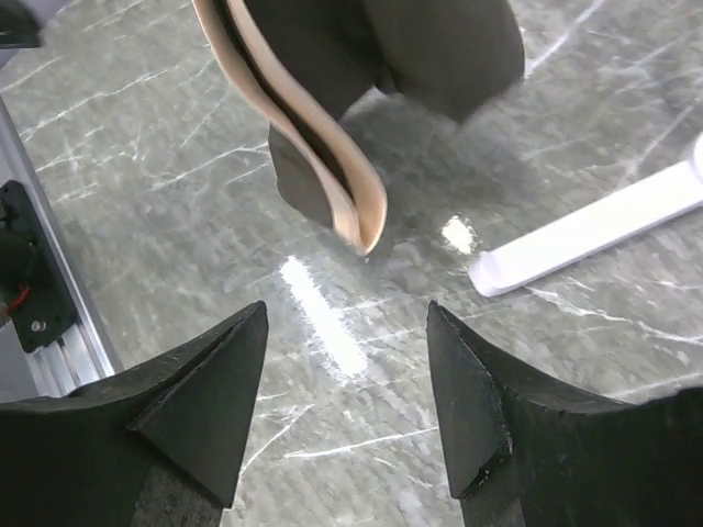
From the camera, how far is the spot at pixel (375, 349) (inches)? 13.7 inches
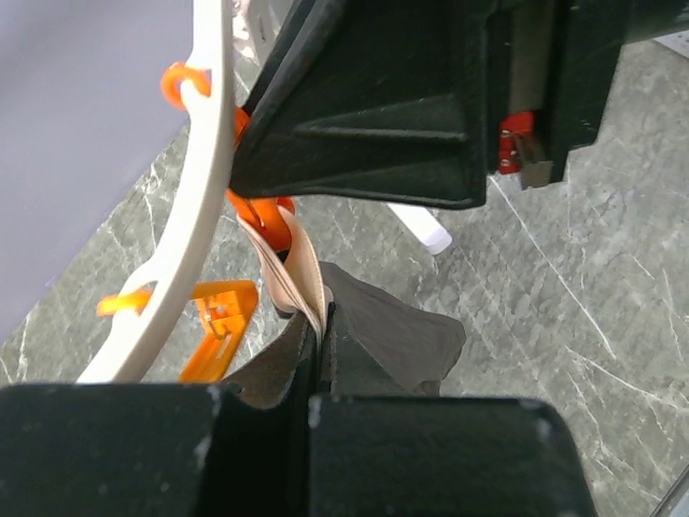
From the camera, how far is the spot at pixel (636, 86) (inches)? 19.0 inches
